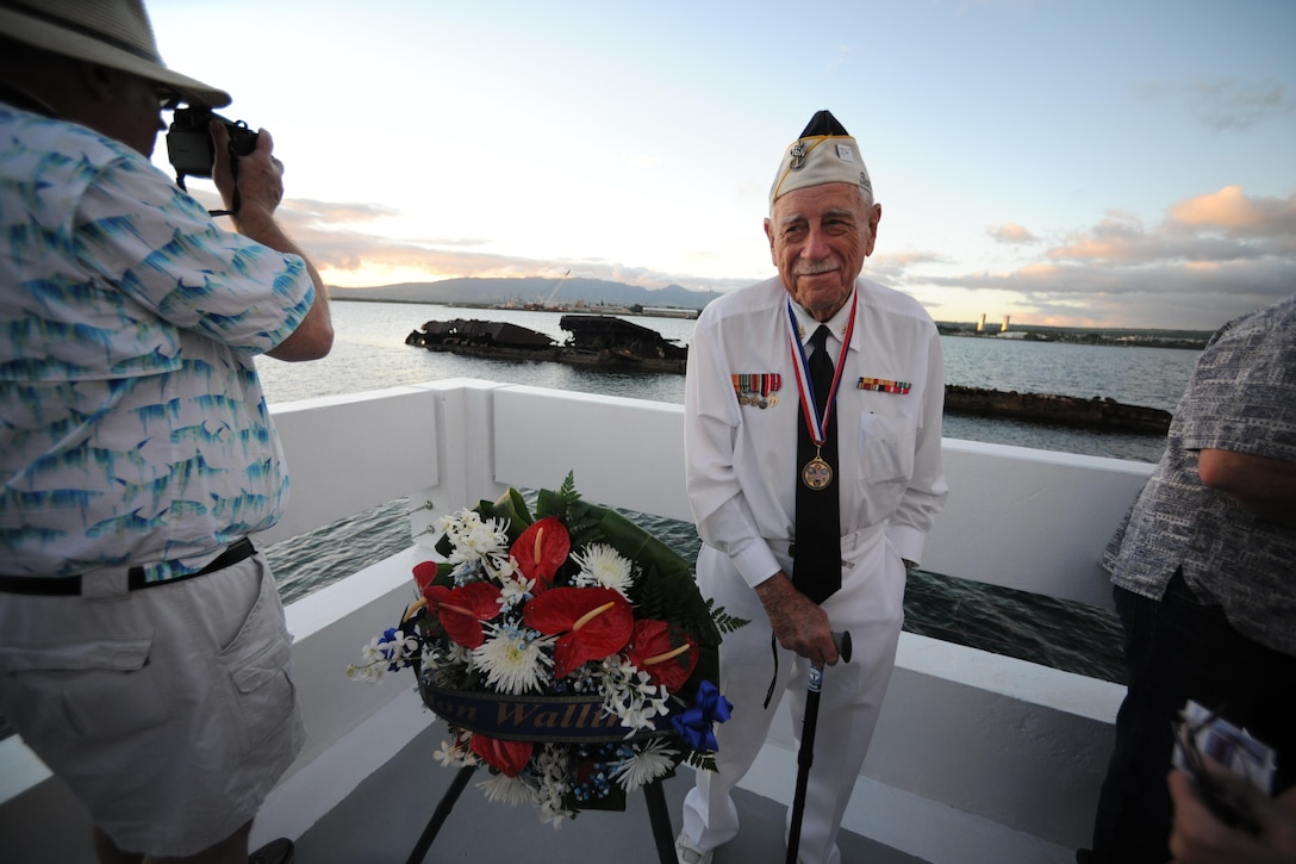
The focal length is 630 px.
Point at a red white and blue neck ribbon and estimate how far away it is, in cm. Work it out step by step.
Pixel: (804, 375)
Edges: (815, 445), (852, 293)
Span in the image = sqrt((852 - 815)^2 + (445 - 293)^2) = 156 px
Actual span ≈ 33.8 cm
Distance from the camera = focal length * actual span / span in the image = 630 * 33.8 / 156 = 136.5 cm
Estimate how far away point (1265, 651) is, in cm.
120.8
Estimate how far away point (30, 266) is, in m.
0.794
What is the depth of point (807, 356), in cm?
141.3
